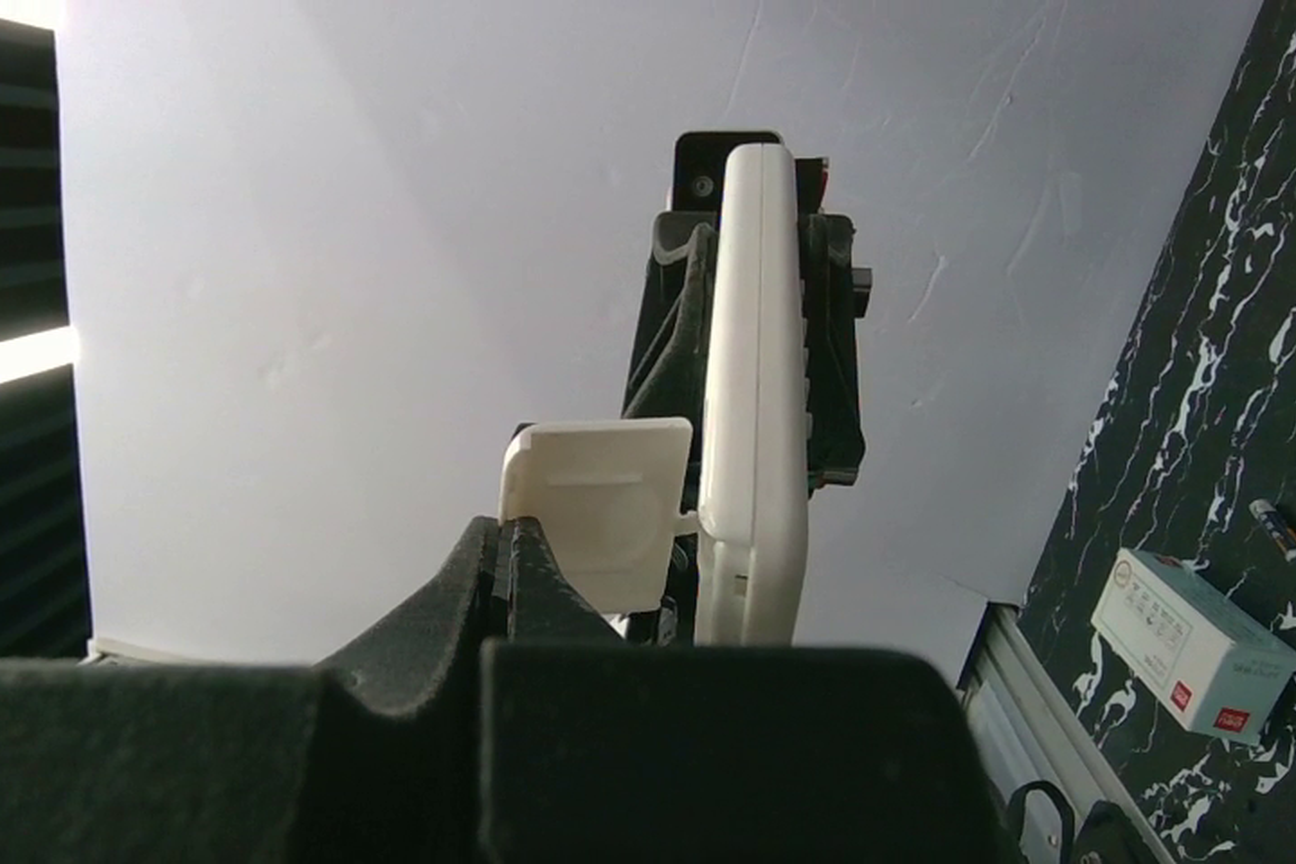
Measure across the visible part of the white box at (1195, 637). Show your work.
Actual size ~ 6.4 cm
Opposite edges: (1153, 692), (1226, 598)
Size in pixels = sqrt((1226 - 1153)**2 + (692 - 598)**2) = 119 px
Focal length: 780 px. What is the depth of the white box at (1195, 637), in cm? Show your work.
Distance = focal length * actual size / size in pixels = 780 * 6.4 / 119 = 41.9 cm
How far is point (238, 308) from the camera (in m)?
0.756
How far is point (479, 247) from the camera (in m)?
0.689
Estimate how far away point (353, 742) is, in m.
0.042
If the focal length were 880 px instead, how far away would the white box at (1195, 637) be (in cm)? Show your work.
Distance = focal length * actual size / size in pixels = 880 * 6.4 / 119 = 47.3 cm
